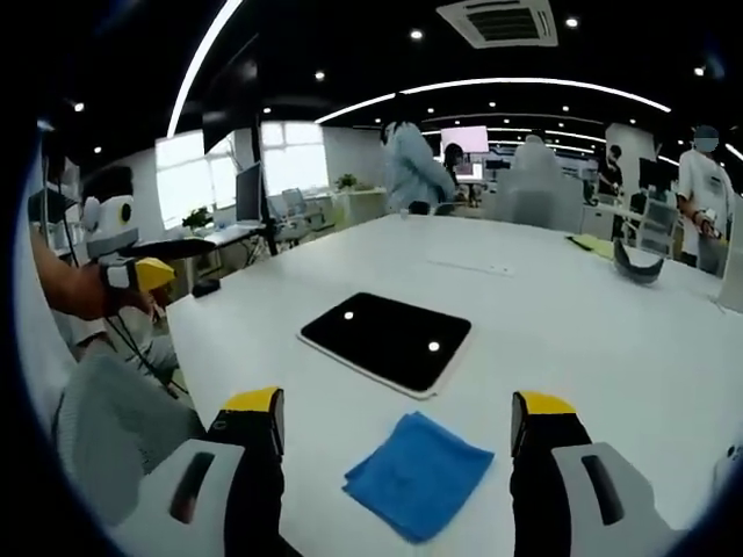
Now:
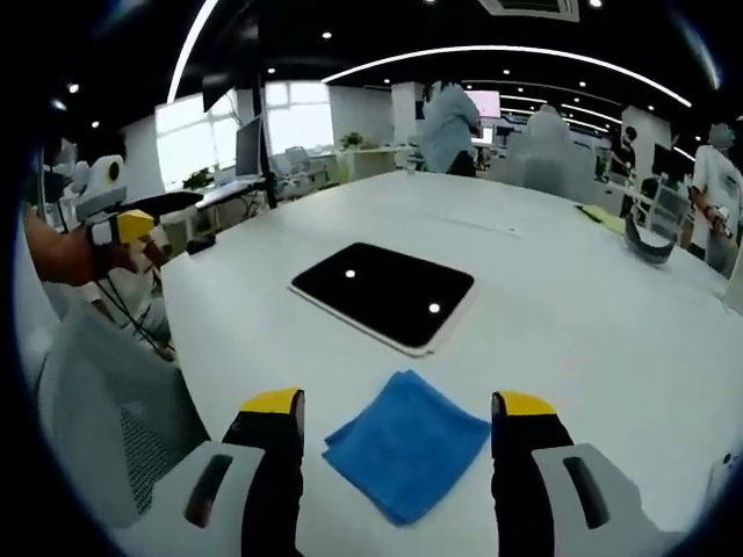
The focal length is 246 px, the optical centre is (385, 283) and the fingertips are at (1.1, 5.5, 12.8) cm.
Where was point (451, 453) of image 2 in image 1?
[458, 479]
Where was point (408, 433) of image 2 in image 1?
[419, 466]
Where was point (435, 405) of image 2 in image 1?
[443, 441]
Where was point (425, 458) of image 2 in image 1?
[435, 486]
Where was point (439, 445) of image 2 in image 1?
[447, 474]
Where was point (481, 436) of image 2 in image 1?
[485, 463]
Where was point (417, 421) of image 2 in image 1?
[426, 456]
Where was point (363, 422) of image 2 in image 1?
[377, 460]
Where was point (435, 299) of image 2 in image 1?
[435, 340]
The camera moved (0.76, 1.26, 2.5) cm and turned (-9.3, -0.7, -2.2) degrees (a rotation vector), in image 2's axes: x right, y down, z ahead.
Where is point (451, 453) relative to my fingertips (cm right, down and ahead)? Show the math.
Match in image 1: (458, 479)
Lens distortion: too large to triangulate
Depth by eye ~ 14.4 cm
Right of the camera ~ 4.8 cm
Down from the camera ~ 12.5 cm
Offset = (right, down, depth) - fingertips = (4.8, 12.5, 14.4) - (1.1, 5.5, 12.8) = (3.7, 7.0, 1.6) cm
Would the fingertips close on that exact spot? no
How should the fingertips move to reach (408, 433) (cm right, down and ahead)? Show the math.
Match in image 1: (419, 466)
Lens distortion: too large to triangulate
Depth by eye ~ 16.1 cm
Right of the camera ~ 1.7 cm
Down from the camera ~ 11.4 cm
Offset = (right, down, depth) - fingertips = (1.7, 11.4, 16.1) - (1.1, 5.5, 12.8) = (0.6, 5.9, 3.3) cm
Would the fingertips close on that exact spot? no
